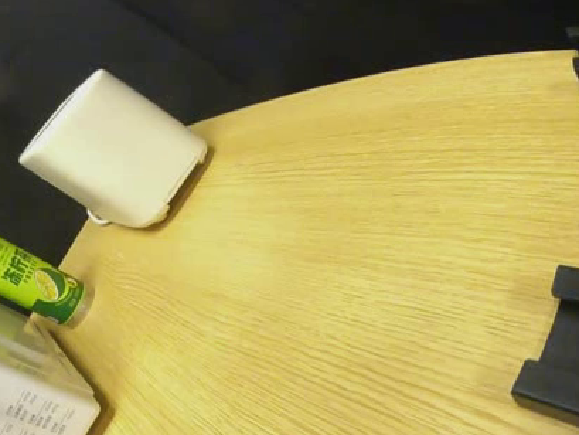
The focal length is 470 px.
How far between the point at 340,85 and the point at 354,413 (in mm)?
312

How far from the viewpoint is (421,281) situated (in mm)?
211

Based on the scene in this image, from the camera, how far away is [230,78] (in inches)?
37.50

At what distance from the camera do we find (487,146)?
0.770ft

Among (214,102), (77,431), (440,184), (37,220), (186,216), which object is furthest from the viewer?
(214,102)

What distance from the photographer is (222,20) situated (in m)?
0.812

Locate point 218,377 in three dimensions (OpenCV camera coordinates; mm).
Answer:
(-41, 110, 255)

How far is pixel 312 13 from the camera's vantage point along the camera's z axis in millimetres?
753

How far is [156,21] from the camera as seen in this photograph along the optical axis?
2.762ft

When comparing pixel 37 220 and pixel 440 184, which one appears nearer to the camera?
pixel 440 184

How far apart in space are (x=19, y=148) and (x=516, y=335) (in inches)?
31.46

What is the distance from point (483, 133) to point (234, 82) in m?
0.802

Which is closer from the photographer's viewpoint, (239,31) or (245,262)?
(245,262)

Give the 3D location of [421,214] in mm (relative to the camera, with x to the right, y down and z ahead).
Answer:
(72, -4, 238)

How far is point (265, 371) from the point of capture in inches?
9.27

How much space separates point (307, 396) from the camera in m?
0.205

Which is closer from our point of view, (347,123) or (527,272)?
(527,272)

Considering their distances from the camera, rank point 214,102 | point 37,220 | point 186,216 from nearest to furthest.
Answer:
point 186,216
point 37,220
point 214,102

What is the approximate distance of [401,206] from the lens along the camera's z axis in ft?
0.828

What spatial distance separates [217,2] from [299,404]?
81.8 centimetres

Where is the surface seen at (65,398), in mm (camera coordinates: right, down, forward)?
(-158, 147, 269)

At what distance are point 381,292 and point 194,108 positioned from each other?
2.587ft

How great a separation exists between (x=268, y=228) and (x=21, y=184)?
22.99 inches
